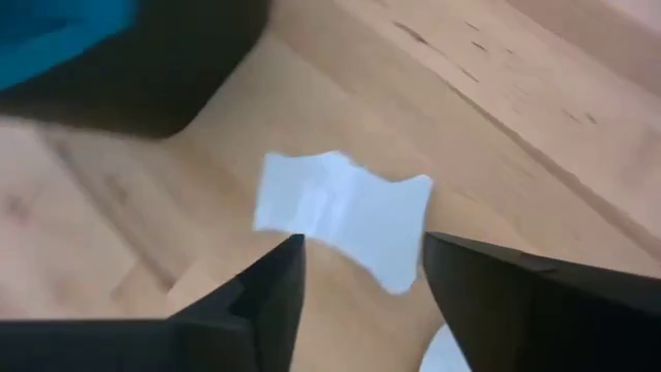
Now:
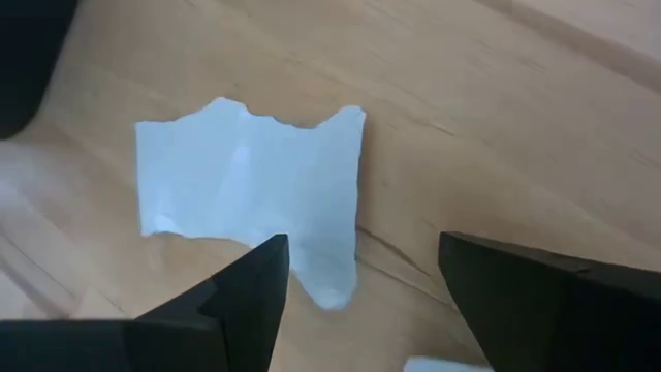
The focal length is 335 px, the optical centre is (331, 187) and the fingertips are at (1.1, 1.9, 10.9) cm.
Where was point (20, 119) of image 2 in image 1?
[174, 130]
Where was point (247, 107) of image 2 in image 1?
[349, 160]
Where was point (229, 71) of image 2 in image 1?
[341, 135]
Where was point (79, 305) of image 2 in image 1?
[181, 274]
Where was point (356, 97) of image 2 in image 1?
[427, 171]
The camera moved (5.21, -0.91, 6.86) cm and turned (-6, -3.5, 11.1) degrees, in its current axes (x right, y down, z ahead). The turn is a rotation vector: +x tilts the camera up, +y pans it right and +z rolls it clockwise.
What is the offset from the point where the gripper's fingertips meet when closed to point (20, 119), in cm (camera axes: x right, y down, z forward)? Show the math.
In image 1: (174, 130)
Lens distortion: small
With the camera's turn undone = (174, 130) rotated by (6, 3.5, -11.1) degrees = (184, 125)
Parallax in x = 184 − 20 = 164 px
Pixels from centre = 184 − 331 = -147 px
Depth = (focal length × move right − pixels from centre × move ahead) ÷ parallax = (335 × 5.21 − (-147) × 6.86) ÷ 164 = (1745.35 − (-1008.42)) ÷ 164 = 2753.77 ÷ 164 = 16.8 cm
Right of the camera ≈ -15.8 cm
Down from the camera ≈ -3.5 cm
From the fingertips = (right, down, depth) − fingertips = (-15.8, -3.5, 16.8) − (1.1, 1.9, 10.9) = (-16.9, -5.4, 5.9) cm
Would the fingertips close on that exact spot? no
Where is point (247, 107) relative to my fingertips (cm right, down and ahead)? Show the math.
In image 1: (349, 160)
Lens distortion: small
With the camera's turn undone = (349, 160) rotated by (6, 3.5, -11.1) degrees = (361, 119)
Parallax in x = 361 − 247 = 114 px
Pixels from centre = 361 − 331 = 30 px
Depth = (focal length × move right − pixels from centre × move ahead) ÷ parallax = (335 × 5.21 − 30 × 6.86) ÷ 114 = (1745.35 − 205.8) ÷ 114 = 1539.55 ÷ 114 = 13.5 cm
Right of the camera = (x − centre x) × depth ÷ focal length = (247 − 331) × 13.5 ÷ 335 = -3.4 cm
Down from the camera = (y − centre y) × depth ÷ focal length = (107 − 187) × 13.5 ÷ 335 = -3.2 cm
From the fingertips = (right, down, depth) − fingertips = (-3.4, -3.2, 13.5) − (1.1, 1.9, 10.9) = (-4.5, -5.1, 2.6) cm
Would the fingertips close on that exact spot? no
